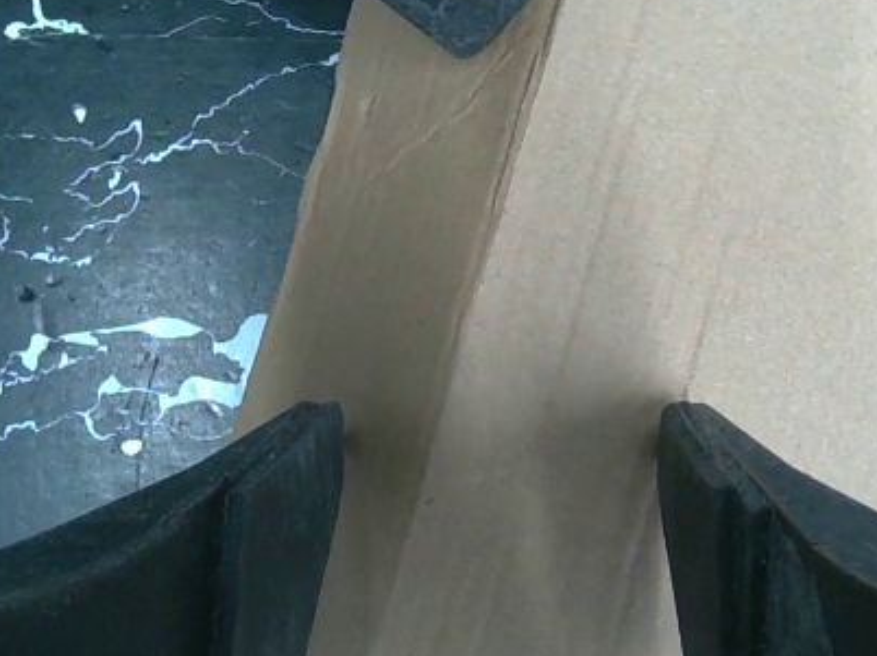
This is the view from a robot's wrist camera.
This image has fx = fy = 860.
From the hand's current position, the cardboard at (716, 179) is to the right.
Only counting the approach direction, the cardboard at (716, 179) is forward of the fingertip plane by 3.2 cm.
